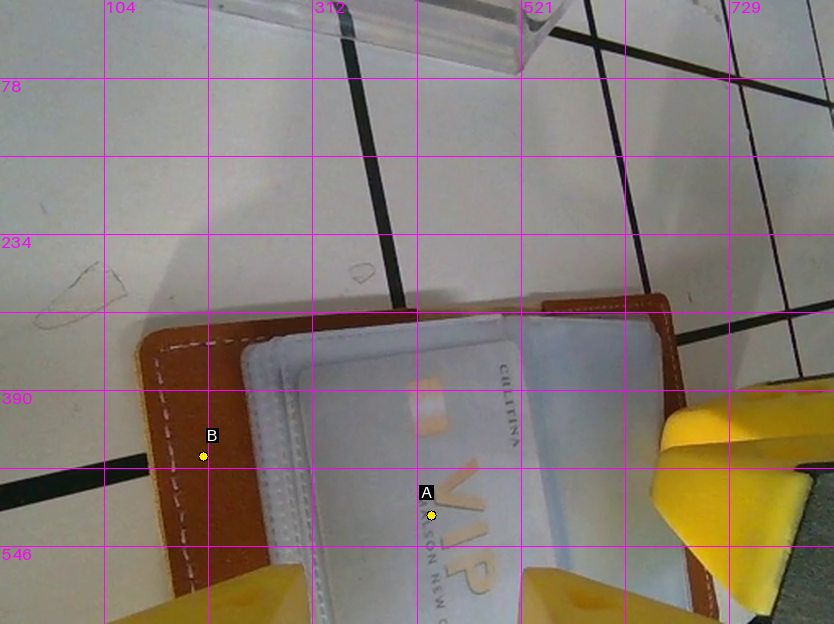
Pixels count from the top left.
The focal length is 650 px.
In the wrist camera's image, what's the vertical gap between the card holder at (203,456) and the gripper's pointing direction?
Up 0.8cm
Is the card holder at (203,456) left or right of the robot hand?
Left
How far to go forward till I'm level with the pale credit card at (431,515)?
3.2cm
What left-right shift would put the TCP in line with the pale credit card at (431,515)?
Right 0.4cm
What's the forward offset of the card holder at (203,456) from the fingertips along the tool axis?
2.5cm
